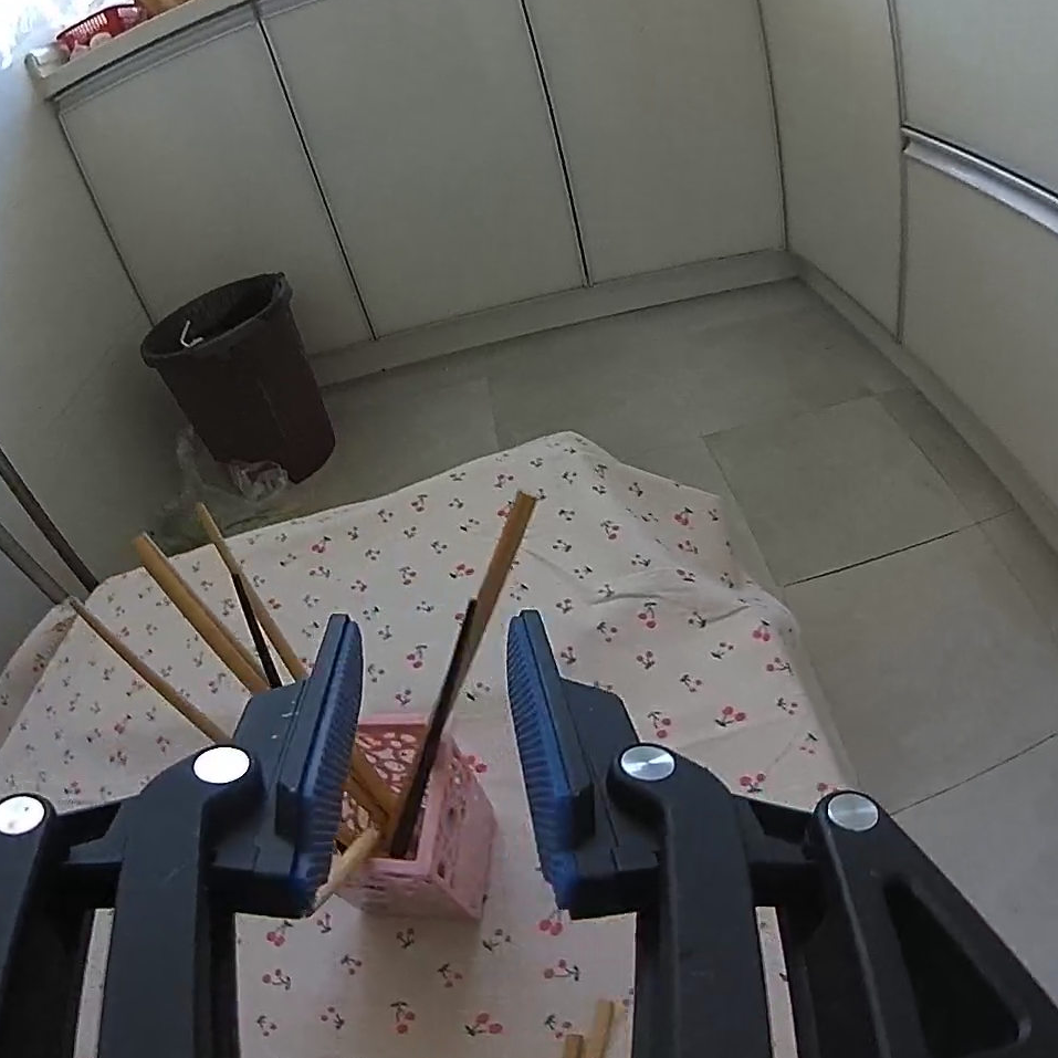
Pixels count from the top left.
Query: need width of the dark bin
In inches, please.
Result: 8.4 in.
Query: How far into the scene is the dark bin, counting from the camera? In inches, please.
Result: 36.9 in.
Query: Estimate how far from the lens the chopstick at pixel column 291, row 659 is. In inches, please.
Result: 11.7 in.
